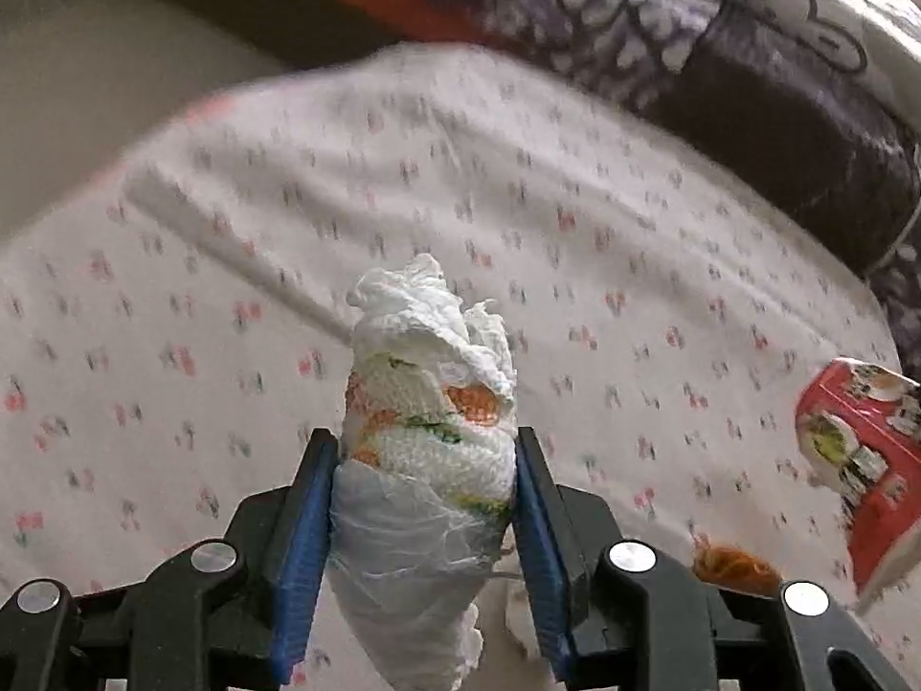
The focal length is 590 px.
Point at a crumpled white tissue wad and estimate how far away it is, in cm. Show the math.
Pixel: (427, 365)
Edges: (340, 467), (514, 484)
Size in the image = √((514 − 340)² + (484 − 467)²) = 175 px
True size ≈ 3.2 cm
Distance from the camera = focal length × true size / size in the image = 590 × 3.2 / 175 = 10.8 cm
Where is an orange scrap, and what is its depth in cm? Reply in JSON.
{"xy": [731, 561], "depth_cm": 24.2}
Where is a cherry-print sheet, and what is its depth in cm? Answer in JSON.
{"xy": [235, 299], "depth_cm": 29.9}
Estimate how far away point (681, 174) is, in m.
0.45
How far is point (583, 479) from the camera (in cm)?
27.6
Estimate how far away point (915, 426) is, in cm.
17.4
